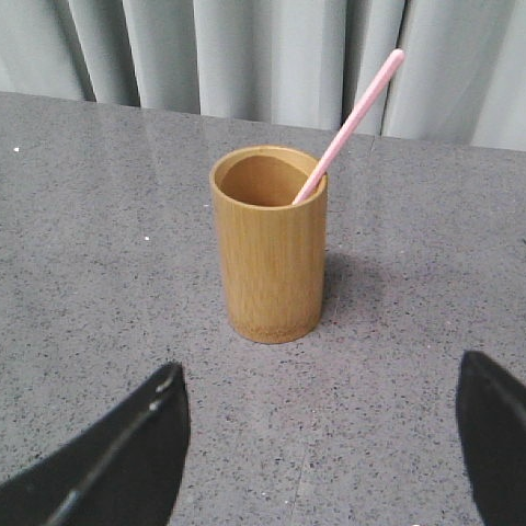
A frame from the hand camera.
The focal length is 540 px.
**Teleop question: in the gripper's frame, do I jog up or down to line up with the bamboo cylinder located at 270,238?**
down

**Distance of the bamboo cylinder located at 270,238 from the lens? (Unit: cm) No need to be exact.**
34 cm

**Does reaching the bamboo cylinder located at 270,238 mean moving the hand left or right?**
left

